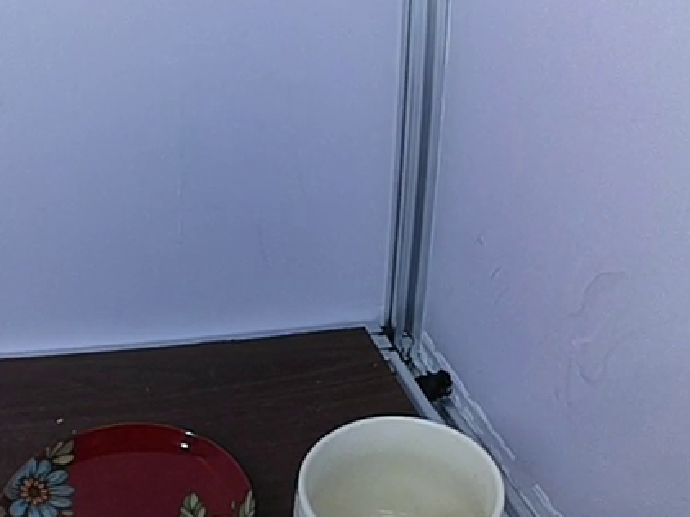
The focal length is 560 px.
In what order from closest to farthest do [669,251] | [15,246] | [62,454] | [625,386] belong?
1. [669,251]
2. [625,386]
3. [62,454]
4. [15,246]

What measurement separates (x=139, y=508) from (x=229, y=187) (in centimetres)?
28.1

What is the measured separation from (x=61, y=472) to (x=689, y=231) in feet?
1.254

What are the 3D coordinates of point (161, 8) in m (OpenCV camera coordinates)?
(-0.150, -0.206, 0.409)

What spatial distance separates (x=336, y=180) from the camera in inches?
19.77

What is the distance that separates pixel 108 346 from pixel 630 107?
1.552 feet

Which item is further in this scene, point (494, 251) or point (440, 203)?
point (440, 203)

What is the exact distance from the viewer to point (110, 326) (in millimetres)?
487

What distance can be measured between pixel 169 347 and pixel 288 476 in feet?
0.629

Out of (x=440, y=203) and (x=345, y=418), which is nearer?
(x=345, y=418)

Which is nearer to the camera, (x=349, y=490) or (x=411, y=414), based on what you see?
(x=349, y=490)

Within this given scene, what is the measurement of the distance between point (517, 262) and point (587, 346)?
0.092 m

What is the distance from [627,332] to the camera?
27.6 centimetres

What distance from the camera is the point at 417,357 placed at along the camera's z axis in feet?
1.695

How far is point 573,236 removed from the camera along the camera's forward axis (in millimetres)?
320

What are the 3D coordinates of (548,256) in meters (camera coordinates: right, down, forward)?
(0.133, -0.002, 0.347)

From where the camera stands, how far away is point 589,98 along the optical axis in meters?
0.295

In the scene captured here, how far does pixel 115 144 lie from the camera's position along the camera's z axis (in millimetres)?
436

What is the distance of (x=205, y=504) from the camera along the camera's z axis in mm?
297

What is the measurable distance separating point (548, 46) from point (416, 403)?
28.4cm

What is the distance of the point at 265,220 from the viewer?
49.7cm

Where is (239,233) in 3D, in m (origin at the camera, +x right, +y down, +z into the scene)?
(-0.095, -0.023, 0.494)

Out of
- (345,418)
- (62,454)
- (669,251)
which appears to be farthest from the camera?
(345,418)
